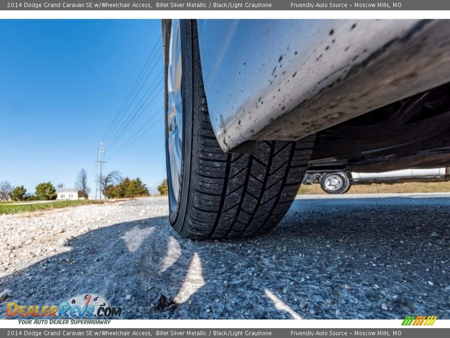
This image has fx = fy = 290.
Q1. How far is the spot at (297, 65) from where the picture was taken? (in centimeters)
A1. Around 22.5 centimeters

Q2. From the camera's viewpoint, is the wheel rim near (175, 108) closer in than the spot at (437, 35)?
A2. No

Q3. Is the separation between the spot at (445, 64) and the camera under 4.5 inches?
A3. No

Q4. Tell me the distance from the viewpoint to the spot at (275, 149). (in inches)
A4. Around 18.8 inches

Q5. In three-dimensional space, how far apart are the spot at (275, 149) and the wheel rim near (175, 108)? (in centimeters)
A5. Around 24.6 centimeters

